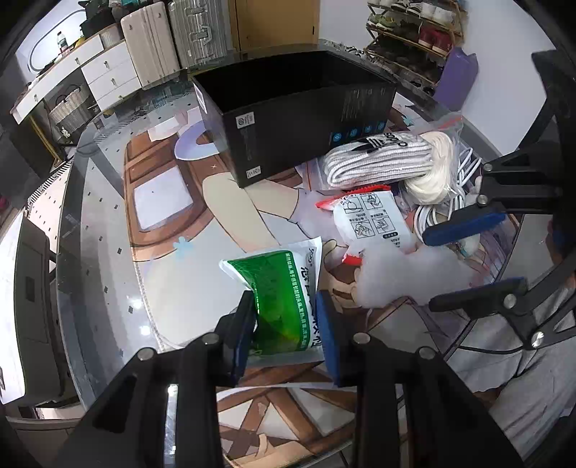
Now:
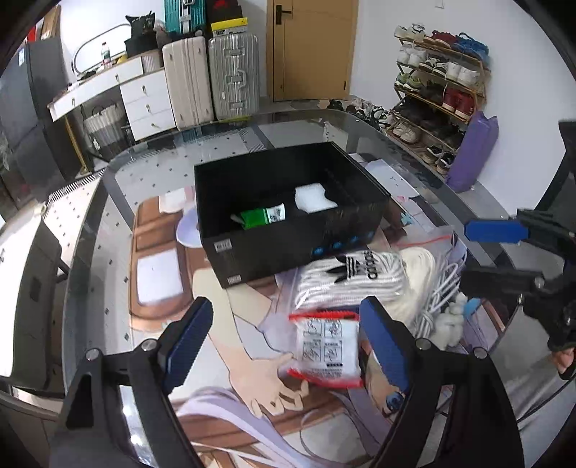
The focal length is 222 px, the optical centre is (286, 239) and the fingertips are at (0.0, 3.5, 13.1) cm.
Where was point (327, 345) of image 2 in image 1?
[373, 217]
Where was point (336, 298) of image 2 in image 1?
[369, 173]
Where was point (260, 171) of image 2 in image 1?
[260, 76]
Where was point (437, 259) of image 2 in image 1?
[453, 141]
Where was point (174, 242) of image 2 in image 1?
[173, 161]
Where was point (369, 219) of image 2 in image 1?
[380, 107]
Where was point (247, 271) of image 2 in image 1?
[268, 160]
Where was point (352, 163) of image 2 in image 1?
[351, 63]
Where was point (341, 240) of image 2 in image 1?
[357, 127]
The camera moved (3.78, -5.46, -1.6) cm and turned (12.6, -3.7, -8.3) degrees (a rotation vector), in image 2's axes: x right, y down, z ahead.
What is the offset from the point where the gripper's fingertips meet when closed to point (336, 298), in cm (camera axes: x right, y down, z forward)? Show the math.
Match in image 1: (369, 173)
Lens distortion: too large to triangulate
Depth by eye ≈ 17.4 cm
Right of the camera ≈ 4.2 cm
Down from the camera ≈ 4.9 cm
From the fingertips = (right, down, depth) - fingertips = (4.2, 4.9, 17.4) - (0.0, 3.5, 13.1) = (4.2, 1.4, 4.3) cm
Would closing now pinch that exact spot? no
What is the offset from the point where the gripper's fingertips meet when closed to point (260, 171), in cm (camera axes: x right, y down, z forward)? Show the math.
Match in image 1: (260, 76)
Lens distortion: large, but it mostly cancels out here
Corrected for the turn = (260, 76) rotated by (-12.6, 3.7, 8.3) degrees = (294, 141)
Parallax in x = 294 - 260 = 34 px
Pixels from centre = 294 - 286 = 8 px
Depth = (focal length · move right - pixels from centre · move ahead) / parallax = (222 · 3.78 - 8 · (-1.6)) / 34 = (839.16 - (-12.8)) / 34 = 851.96 / 34 = 25.1 cm
Right of the camera ≈ -3.0 cm
Down from the camera ≈ -8.0 cm
From the fingertips = (right, down, depth) - fingertips = (-3.0, -8.0, 25.1) - (0.0, 3.5, 13.1) = (-3.0, -11.5, 12.0) cm
Would closing now pinch that exact spot? no
